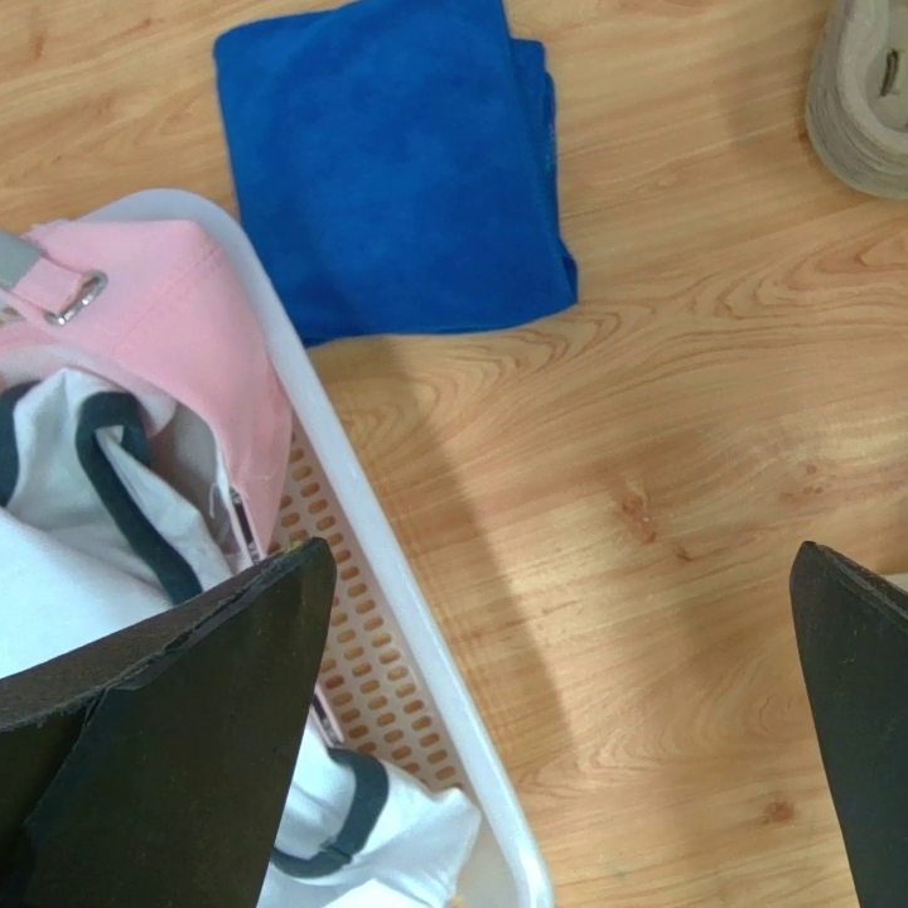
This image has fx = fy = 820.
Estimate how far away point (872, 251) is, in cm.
41.7
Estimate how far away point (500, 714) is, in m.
0.427
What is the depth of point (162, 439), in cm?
40.9
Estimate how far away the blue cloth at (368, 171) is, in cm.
40.6
